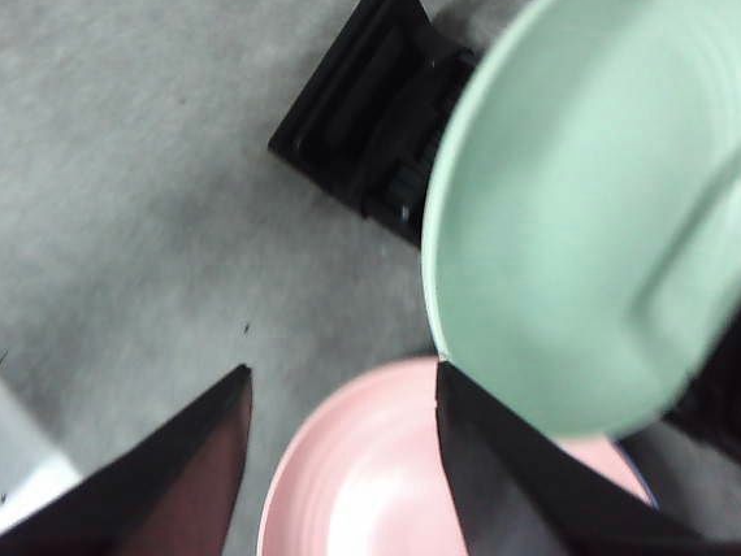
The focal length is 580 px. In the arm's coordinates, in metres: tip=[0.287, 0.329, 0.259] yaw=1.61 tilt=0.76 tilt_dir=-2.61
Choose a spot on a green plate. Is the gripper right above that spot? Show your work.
Green plate: pixel (585, 218)
Going straight down, the gripper lands at: (506, 403)
Offset right in the picture ~ 0.050 m
Offset up in the picture ~ 0.075 m
Picture right, in the arm's axes = (cos(yaw), sin(yaw)) = (cos(1.61), sin(1.61)) = (-0.039, 0.999)
Picture up, in the arm's axes = (-sin(yaw), cos(yaw)) = (-0.999, -0.039)
Move = offset right * picture right + offset up * picture up = 0.050 * (-0.039, 0.999) + 0.075 * (-0.999, -0.039) = (-0.077, 0.047) m
Target = tip + move = (0.287, 0.329) + (-0.077, 0.047) = (0.210, 0.376) m
Length of the move = sqrt((-0.077)**2 + 0.047**2) = 0.090 m
Lined up (within 0.02 m)? 0.090 >= 0.02, so no
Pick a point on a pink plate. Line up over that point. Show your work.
Pink plate: pixel (358, 490)
Going straight down, the gripper lands at: (506, 403)
Offset right in the picture ~ -0.085 m
Offset up in the picture ~ -0.048 m
Picture right, in the arm's axes = (cos(yaw), sin(yaw)) = (cos(1.61), sin(1.61)) = (-0.039, 0.999)
Picture up, in the arm's axes = (-sin(yaw), cos(yaw)) = (-0.999, -0.039)
Move = offset right * picture right + offset up * picture up = -0.085 * (-0.039, 0.999) + (-0.048) * (-0.999, -0.039) = (0.051, -0.083) m
Target = tip + move = (0.287, 0.329) + (0.051, -0.083) = (0.338, 0.246) m
Length of the move = sqrt(0.051**2 + (-0.083)**2) = 0.097 m
Lined up before the move (within 0.02 m)? 0.097 >= 0.02, so no
